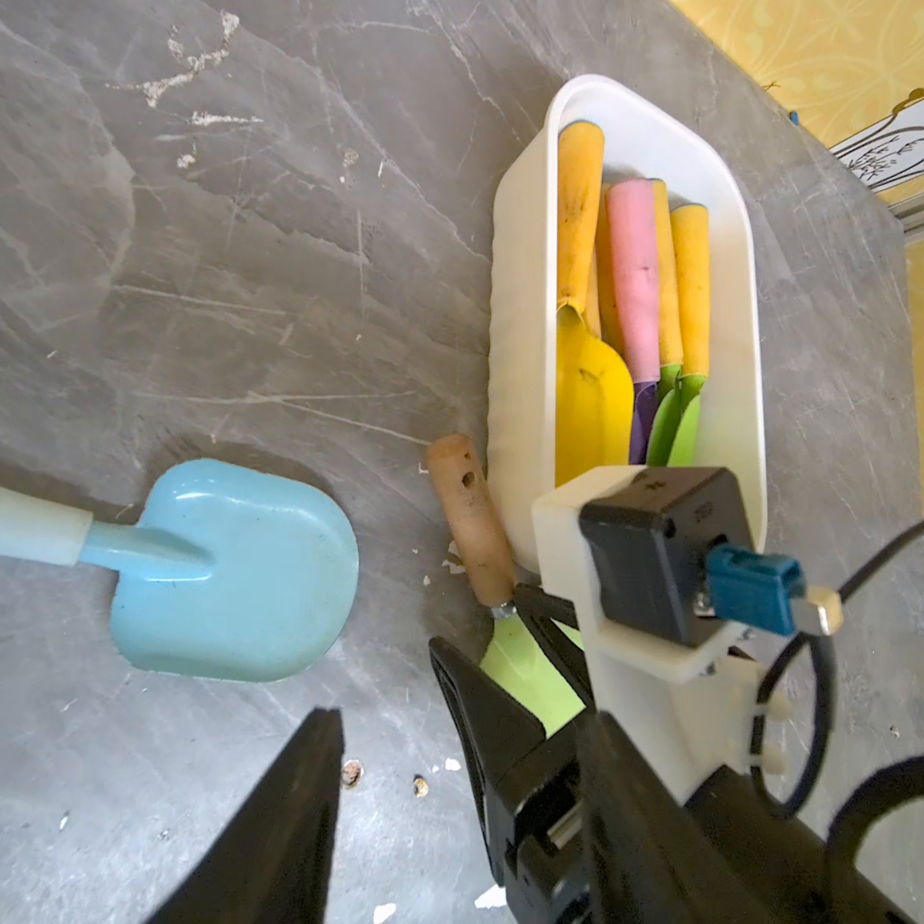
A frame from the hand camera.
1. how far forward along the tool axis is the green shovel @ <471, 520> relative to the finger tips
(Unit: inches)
5.3 inches.
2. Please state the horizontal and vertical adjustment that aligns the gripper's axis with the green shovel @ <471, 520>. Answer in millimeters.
10 millimeters to the right and 47 millimeters down.
